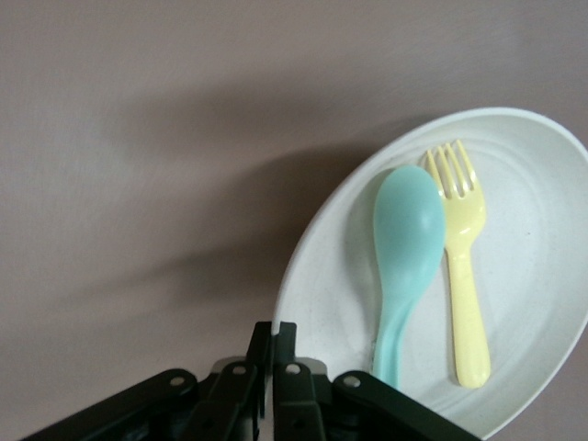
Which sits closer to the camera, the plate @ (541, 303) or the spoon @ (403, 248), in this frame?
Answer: The spoon.
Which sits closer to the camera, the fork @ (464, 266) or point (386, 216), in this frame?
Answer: Point (386, 216).
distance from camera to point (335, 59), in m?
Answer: ~0.196 m.
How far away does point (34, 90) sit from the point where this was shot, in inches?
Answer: ~6.5 in.
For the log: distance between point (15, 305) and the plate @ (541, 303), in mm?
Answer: ~302 mm.
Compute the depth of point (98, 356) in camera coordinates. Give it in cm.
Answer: ~20.1 cm.
